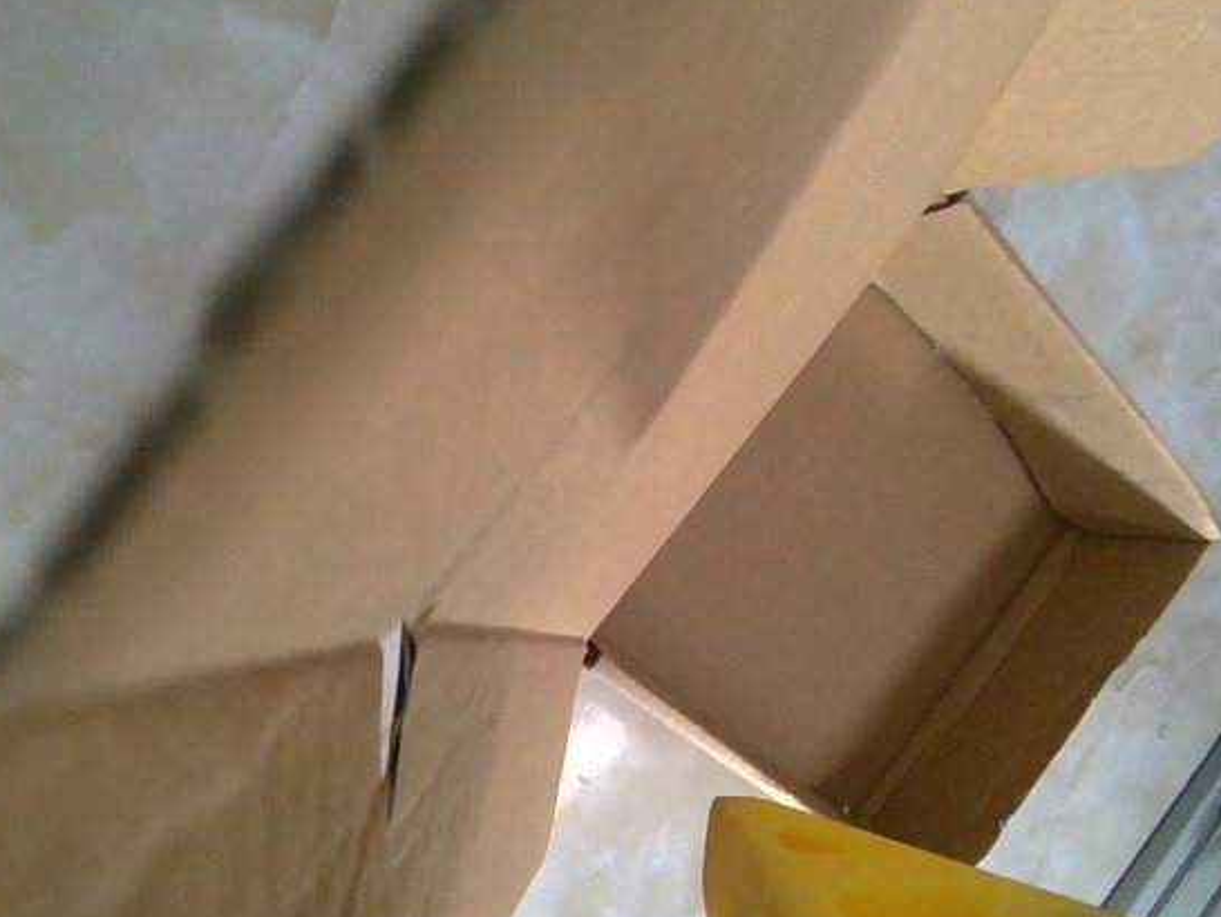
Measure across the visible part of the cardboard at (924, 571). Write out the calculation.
Real size: about 16.1 cm
Endpoints: (765, 773), (1092, 359)
Size in pixels = sqrt((1092 - 765)^2 + (773 - 359)^2) = 528 px
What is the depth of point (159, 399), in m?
0.221
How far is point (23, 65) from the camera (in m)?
0.206
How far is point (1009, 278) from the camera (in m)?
0.231
